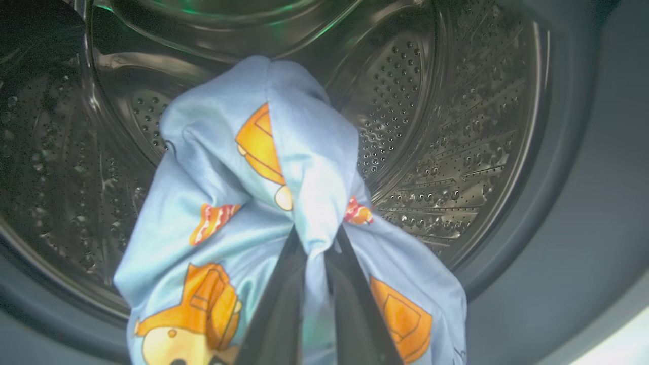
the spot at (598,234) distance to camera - 9.6 centimeters
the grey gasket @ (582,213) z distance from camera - 10.1 centimeters
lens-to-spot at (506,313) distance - 13.5 centimeters
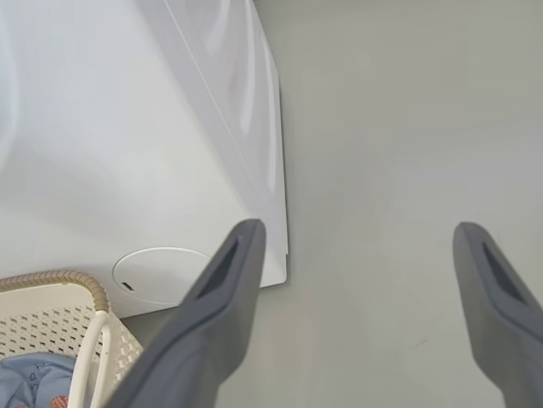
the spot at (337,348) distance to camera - 48.6 centimeters
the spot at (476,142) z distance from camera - 58.3 centimeters
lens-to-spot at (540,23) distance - 68.2 centimeters
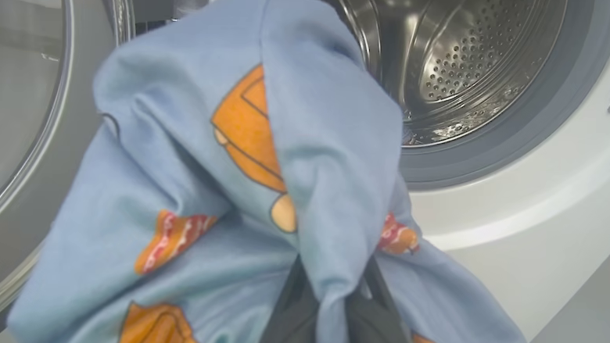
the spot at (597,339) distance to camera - 64.7 centimeters
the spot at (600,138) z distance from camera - 35.7 centimeters
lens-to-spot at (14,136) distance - 25.4 centimeters
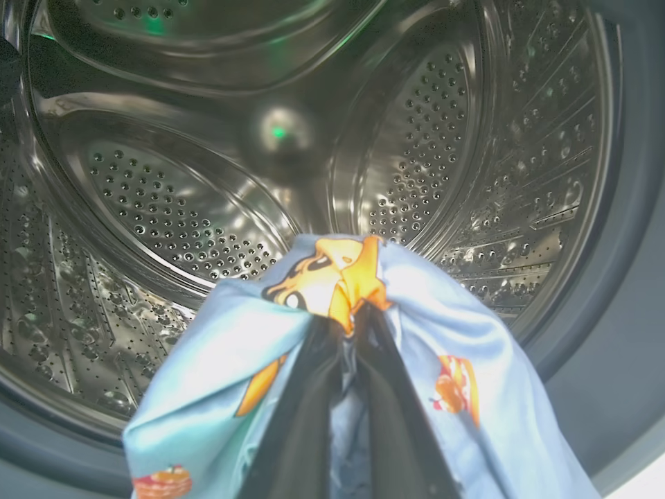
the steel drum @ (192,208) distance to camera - 41.4 centimeters
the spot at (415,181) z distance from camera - 43.8 centimeters
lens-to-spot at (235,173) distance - 40.3 centimeters
